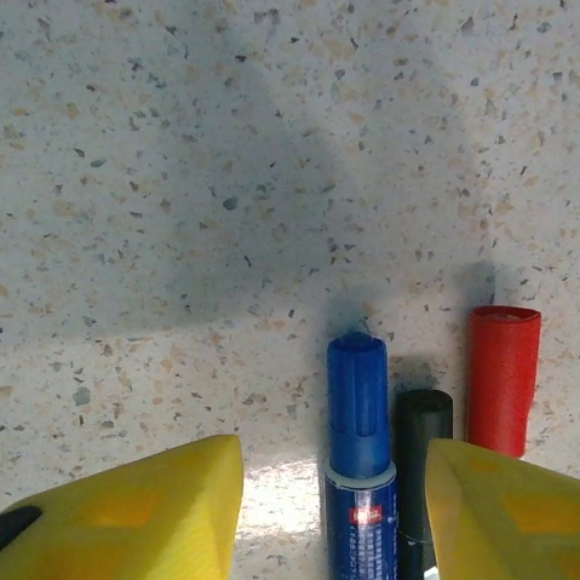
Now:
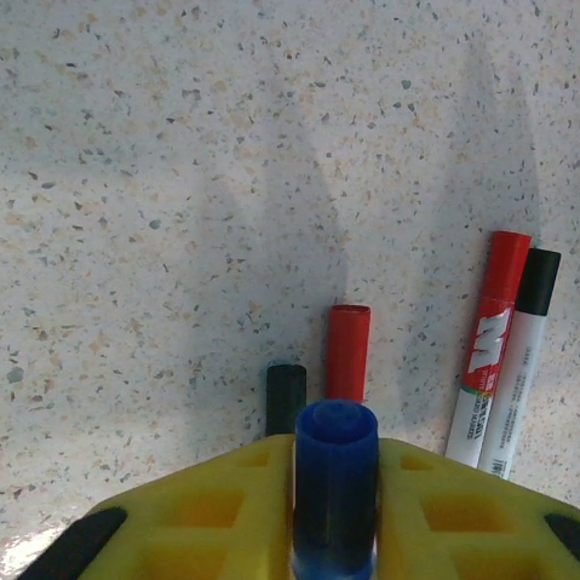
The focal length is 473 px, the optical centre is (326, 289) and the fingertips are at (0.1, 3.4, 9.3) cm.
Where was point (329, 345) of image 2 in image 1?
[472, 364]
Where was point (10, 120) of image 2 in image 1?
[47, 84]
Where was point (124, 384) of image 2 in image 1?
[205, 410]
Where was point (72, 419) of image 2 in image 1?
[148, 451]
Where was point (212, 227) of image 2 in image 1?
[307, 202]
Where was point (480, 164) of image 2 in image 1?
out of view
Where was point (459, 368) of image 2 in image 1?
out of view
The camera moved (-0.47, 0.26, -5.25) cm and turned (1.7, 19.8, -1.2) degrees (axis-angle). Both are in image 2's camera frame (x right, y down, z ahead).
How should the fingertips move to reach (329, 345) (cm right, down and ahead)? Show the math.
Match in image 1: (472, 364)
Lens distortion: small
With the camera's turn undone = (472, 364) rotated by (-1.7, -19.8, 1.2) degrees = (303, 376)
Shift in y = 376 − 345 = 31 px
Pixels from centre = 376 − 289 = 87 px
Depth = (focal length × move down − pixels from centre × move ahead) ÷ shift = (473 × 0.26 − 87 × (-5.25)) ÷ 31 = (122.98 − (-456.75)) ÷ 31 = 579.73 ÷ 31 = 18.7 cm
Right of the camera = (x − centre x) × depth ÷ focal length = (329 − 326) × 18.7 ÷ 473 = 0.1 cm
Down from the camera = (y − centre y) × depth ÷ focal length = (345 − 289) × 18.7 ÷ 473 = 2.2 cm
From the fingertips = (right, down, depth) − fingertips = (0.1, 2.2, 18.7) − (0.1, 3.4, 9.3) = (0.0, -1.2, 9.4) cm
Between the fingers? no
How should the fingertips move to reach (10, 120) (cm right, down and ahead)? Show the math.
Match in image 1: (47, 84)
Lens distortion: small
With the camera's turn undone = (47, 84) rotated by (-1.7, -19.8, 1.2) degrees = (-230, 24)
Shift in x = -230 − 10 = -240 px
Pixels from centre = -230 − 326 = -556 px
Depth = (focal length × move right − pixels from centre × move ahead) ÷ shift = (473 × (-0.47) − (-556) × (-5.25)) ÷ (-240) = (-222.31 − 2919) ÷ (-240) = -3141.31 ÷ (-240) = 13.1 cm
Right of the camera ≈ -8.9 cm
Down from the camera ≈ -4.8 cm
From the fingertips = (right, down, depth) − fingertips = (-8.9, -4.8, 13.1) − (0.1, 3.4, 9.3) = (-9.0, -8.2, 3.8) cm
Between the fingers? no
